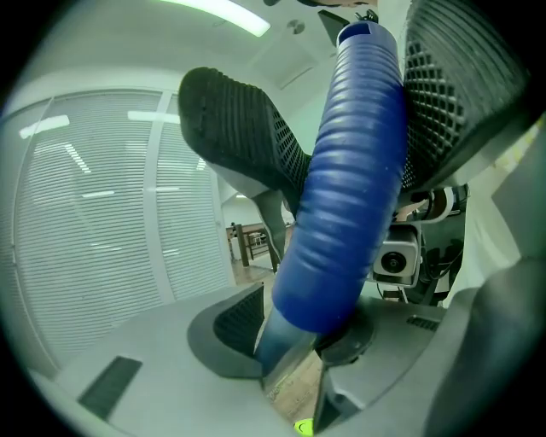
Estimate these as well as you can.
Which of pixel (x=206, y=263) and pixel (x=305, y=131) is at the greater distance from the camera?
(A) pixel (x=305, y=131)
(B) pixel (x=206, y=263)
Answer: A
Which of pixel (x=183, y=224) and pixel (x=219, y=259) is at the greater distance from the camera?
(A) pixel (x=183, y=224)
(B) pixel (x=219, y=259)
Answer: B
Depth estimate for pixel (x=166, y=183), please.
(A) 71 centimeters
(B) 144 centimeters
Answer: A
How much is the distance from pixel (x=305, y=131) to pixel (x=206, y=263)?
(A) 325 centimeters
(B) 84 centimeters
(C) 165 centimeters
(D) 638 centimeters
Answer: C
